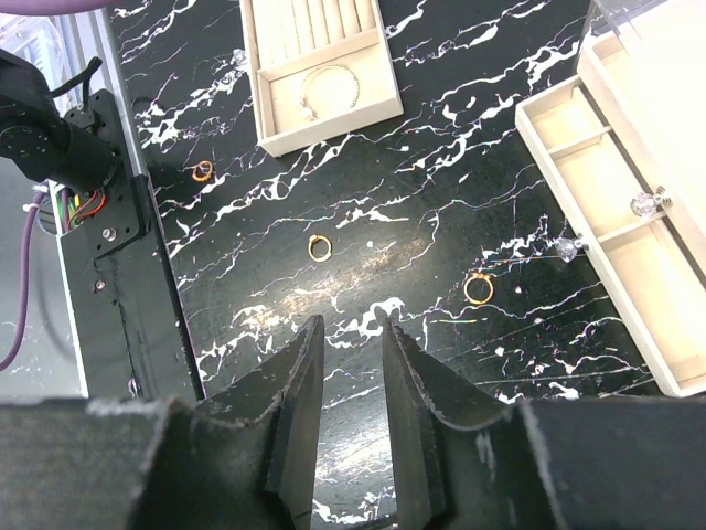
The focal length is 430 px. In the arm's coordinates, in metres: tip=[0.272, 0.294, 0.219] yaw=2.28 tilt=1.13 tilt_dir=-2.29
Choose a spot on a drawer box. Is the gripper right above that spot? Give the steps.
Drawer box: at (295, 38)
Spot straight below the gripper: (430, 353)
Offset right in the picture ~ -0.115 m
Offset up in the picture ~ 0.307 m
Picture right, in the arm's axes = (cos(yaw), sin(yaw)) = (cos(2.28), sin(2.28)) = (-0.651, 0.759)
Picture up, in the arm's axes = (-sin(yaw), cos(yaw)) = (-0.759, -0.651)
Move = offset right * picture right + offset up * picture up = -0.115 * (-0.651, 0.759) + 0.307 * (-0.759, -0.651) = (-0.158, -0.287) m
Target = tip + move = (0.272, 0.294) + (-0.158, -0.287) = (0.114, 0.007) m
Distance to move = sqrt((-0.158)**2 + (-0.287)**2) = 0.328 m
Lined up (within 0.02 m)? 0.328 >= 0.02, so no
